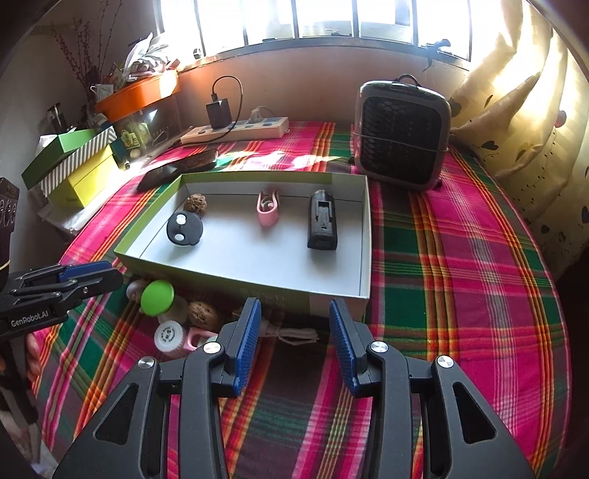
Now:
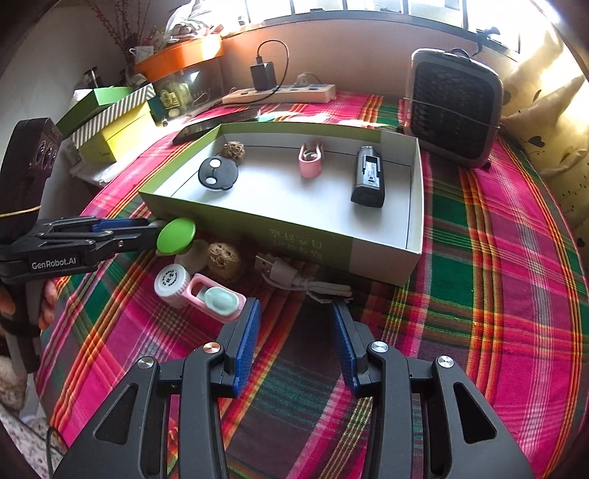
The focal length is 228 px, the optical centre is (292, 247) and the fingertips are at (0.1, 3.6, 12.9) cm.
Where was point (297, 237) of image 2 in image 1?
[263, 294]
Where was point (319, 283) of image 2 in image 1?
[288, 330]
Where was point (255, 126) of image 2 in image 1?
[214, 176]
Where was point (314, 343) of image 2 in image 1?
[292, 378]
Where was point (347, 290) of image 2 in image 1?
[313, 333]
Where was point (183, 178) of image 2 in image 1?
[152, 233]
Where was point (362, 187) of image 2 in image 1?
[316, 235]
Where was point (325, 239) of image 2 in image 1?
[286, 294]
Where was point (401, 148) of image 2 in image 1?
[351, 188]
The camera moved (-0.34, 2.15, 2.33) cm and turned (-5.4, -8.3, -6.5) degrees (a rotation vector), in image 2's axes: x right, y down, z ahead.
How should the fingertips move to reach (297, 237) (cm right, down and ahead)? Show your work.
Same point in image 1: (263, 294)
Lens distortion: small
Corrected for the turn = (263, 294) rotated by (5.4, 8.3, 6.5) degrees = (293, 270)
Disparity in y = 270 - 237 = 33 px
Pixels from centre = 270 - 247 = 23 px
Depth = (focal length * move down - pixels from centre * move ahead) / disparity = (228 * 2.15 - 23 * 2.33) / 33 = (490.2 - 53.59) / 33 = 436.61 / 33 = 13.2 cm
Right of the camera = (x - centre x) * depth / focal length = (297 - 292) * 13.2 / 228 = 0.3 cm
Down from the camera = (y - centre y) * depth / focal length = (237 - 247) * 13.2 / 228 = -0.6 cm
Offset = (right, down, depth) - fingertips = (0.3, -0.6, 13.2) - (0.1, 3.6, 12.9) = (0.2, -4.2, 0.3) cm
Would the fingertips close on that exact spot? no
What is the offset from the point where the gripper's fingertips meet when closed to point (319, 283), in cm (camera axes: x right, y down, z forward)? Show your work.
Same point in image 1: (288, 330)
Lens distortion: too large to triangulate
Estimated depth ~ 12.9 cm
Right of the camera = (x - centre x) * depth / focal length = (319 - 292) * 12.9 / 228 = 1.5 cm
Down from the camera = (y - centre y) * depth / focal length = (283 - 247) * 12.9 / 228 = 2.0 cm
Offset = (right, down, depth) - fingertips = (1.5, 2.0, 12.9) - (0.1, 3.6, 12.9) = (1.4, -1.6, 0.0) cm
Would the fingertips close on that exact spot? maybe
